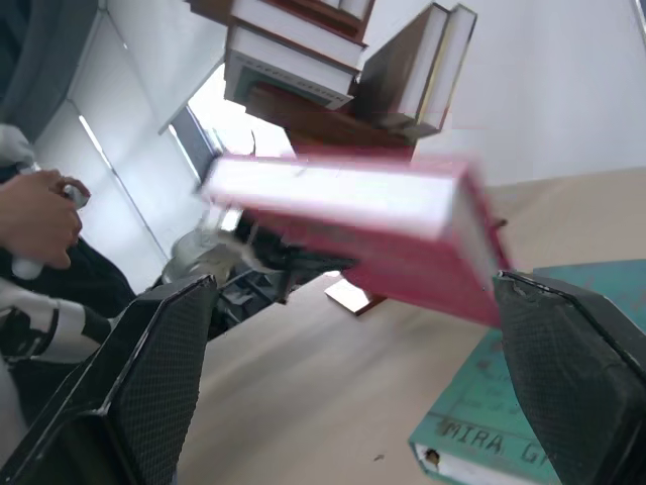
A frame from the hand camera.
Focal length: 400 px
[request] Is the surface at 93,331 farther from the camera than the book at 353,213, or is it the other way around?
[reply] the surface at 93,331
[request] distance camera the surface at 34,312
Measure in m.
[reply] 0.423 meters
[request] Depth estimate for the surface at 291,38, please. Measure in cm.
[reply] 44.7 centimeters
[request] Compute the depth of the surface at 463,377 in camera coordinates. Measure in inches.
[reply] 11.8 inches
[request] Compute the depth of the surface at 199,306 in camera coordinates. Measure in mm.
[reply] 89 millimeters
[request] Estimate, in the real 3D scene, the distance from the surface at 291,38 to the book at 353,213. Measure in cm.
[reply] 35.1 centimeters
